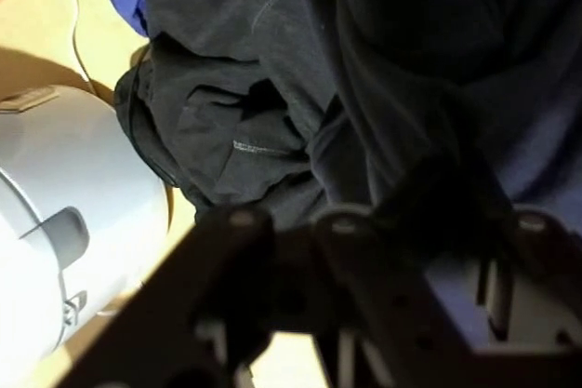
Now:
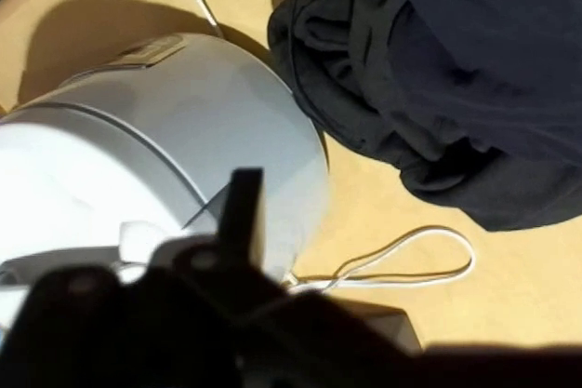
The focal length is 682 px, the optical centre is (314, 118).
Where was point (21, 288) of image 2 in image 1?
out of view
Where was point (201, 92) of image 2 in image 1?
[57, 136]
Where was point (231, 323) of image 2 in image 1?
on the gripper
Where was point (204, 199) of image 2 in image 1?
[41, 220]
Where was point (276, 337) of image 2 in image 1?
on the gripper
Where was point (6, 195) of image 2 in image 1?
out of view
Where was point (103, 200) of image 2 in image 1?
out of view
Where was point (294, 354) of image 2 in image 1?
on the gripper
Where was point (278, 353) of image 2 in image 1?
on the gripper
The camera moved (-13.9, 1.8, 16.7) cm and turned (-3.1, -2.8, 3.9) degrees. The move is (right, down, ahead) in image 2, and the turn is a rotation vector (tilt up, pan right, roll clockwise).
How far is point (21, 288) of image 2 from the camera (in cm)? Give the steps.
Match in image 1: out of view, so can't triangulate
Estimated depth ~ 50.5 cm
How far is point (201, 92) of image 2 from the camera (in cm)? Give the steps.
Match in image 1: (57, 136)
Lens distortion: small
Corrected for the turn = (57, 136) rotated by (3.1, 2.8, -3.9) degrees = (95, 115)
Parallax in x = 95 - 201 = -106 px
Pixels from centre = 95 - 314 = -219 px
Depth = (focal length * move right - pixels from centre * move ahead) / parallax = (682 * (-13.9) - (-219) * 16.7) / (-106) = (-9479.8 - (-3657.3)) / (-106) = -5822.5 / (-106) = 54.9 cm
